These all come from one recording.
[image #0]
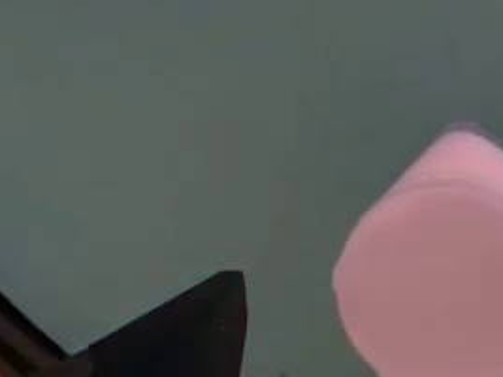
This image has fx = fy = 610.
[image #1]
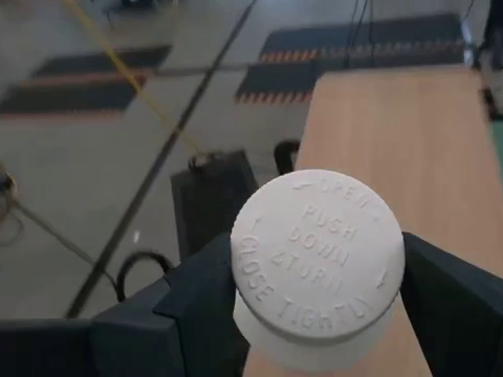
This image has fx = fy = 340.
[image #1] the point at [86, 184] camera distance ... 2185 mm
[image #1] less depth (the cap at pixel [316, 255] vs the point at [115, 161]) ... the cap at pixel [316, 255]
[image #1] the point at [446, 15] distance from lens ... 2425 mm
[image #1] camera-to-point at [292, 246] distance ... 97 mm
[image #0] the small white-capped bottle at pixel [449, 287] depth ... 110 mm
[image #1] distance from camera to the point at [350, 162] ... 341 mm
